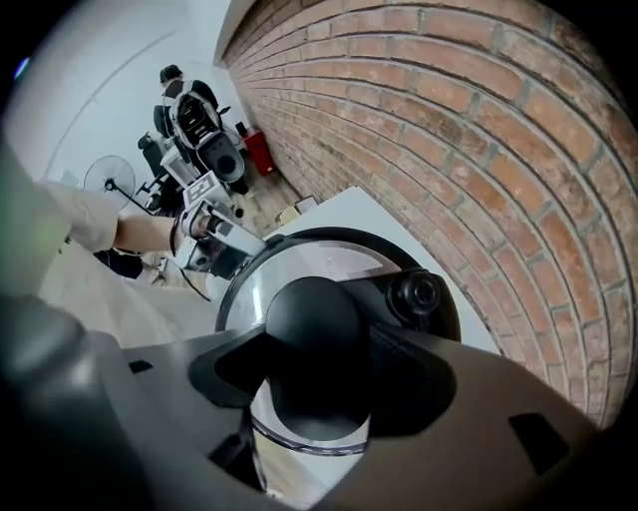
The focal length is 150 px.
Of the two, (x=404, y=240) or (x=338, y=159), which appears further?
(x=338, y=159)

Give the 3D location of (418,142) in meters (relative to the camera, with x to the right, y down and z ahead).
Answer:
(0.204, -0.225, 0.237)

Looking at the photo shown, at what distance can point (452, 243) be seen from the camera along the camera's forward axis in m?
0.29

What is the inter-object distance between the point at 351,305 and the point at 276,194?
5.801 feet

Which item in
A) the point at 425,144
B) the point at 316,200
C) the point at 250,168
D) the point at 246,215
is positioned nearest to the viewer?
the point at 425,144

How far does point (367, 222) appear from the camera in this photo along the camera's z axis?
1.405 ft

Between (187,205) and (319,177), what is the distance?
0.73 meters

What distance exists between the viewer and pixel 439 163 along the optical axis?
0.737 ft

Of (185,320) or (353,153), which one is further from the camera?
(353,153)

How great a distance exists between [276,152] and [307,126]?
89.9 cm

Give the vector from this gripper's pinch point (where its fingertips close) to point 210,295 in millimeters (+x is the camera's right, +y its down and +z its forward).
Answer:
(-336, 87, 305)

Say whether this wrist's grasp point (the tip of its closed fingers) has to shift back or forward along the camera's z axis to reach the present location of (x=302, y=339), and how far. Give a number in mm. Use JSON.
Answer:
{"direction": "back", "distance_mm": 19}

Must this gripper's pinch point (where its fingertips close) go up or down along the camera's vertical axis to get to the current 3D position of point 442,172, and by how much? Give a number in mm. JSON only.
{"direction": "up", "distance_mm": 211}

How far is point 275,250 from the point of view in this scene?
6.53 inches

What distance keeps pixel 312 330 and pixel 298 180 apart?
1.29m

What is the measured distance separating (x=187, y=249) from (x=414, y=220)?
500 millimetres

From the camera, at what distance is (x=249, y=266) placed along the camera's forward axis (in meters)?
0.17

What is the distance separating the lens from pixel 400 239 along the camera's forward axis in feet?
1.29

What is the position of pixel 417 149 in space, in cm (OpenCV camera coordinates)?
(20.7, -21.5, 24.9)

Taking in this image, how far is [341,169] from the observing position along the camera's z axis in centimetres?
55.6

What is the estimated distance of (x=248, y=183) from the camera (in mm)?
1820

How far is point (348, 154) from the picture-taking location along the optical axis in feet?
1.52

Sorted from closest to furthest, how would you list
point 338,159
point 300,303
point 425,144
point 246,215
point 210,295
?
point 300,303, point 425,144, point 210,295, point 338,159, point 246,215

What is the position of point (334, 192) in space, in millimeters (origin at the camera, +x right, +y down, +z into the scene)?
(80, -303, 736)

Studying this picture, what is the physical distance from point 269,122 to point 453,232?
1.38 metres

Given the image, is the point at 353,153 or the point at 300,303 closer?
the point at 300,303

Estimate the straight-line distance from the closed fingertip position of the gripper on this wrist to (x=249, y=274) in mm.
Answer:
90
